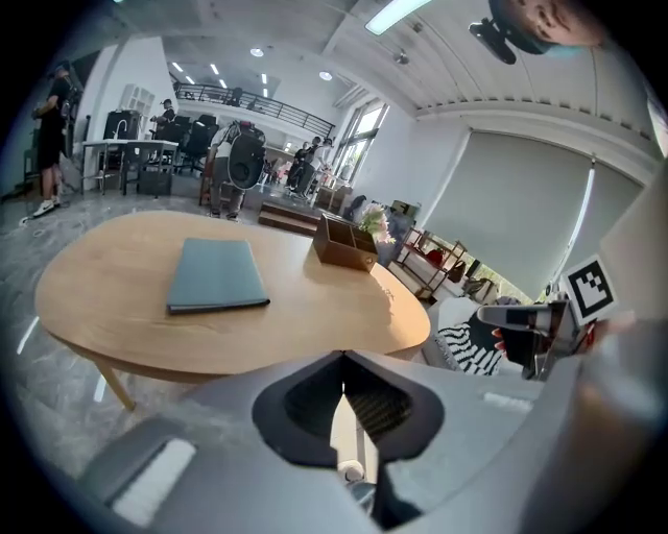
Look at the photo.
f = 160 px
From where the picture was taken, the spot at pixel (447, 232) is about 176.2 cm away.
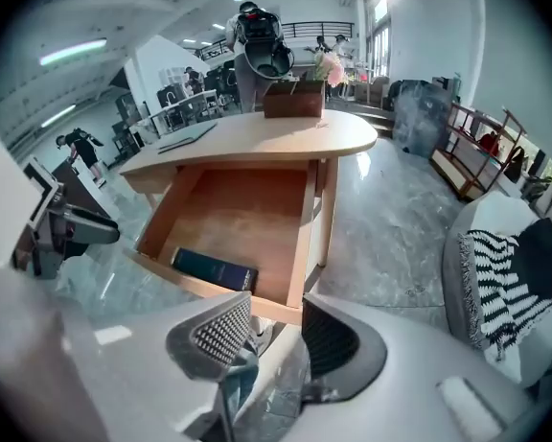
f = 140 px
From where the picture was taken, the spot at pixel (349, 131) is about 26.4 cm away.
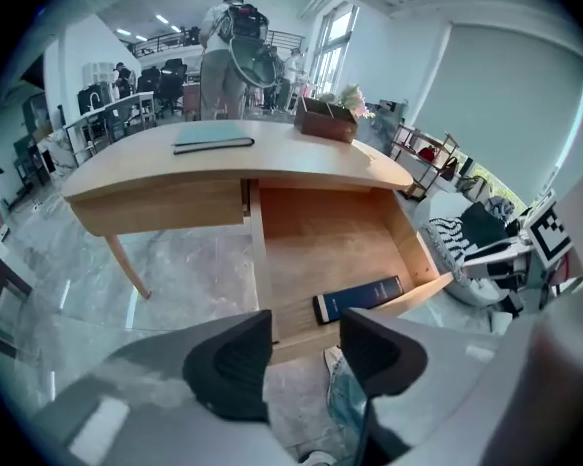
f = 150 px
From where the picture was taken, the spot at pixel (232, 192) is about 24.5 cm away.
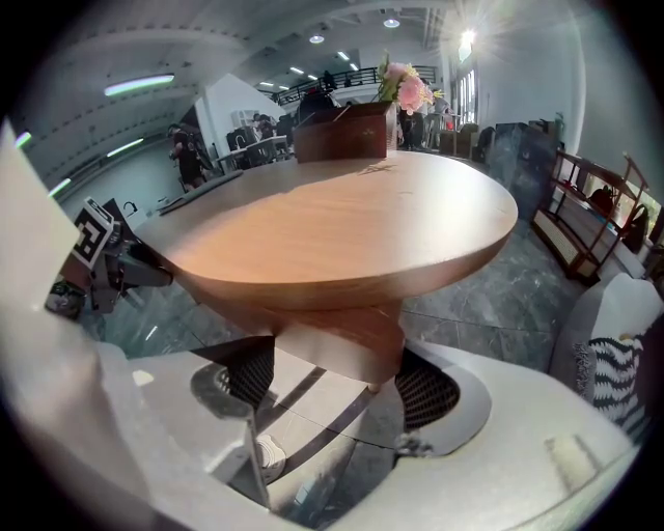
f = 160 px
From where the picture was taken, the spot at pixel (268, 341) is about 7.9 cm away.
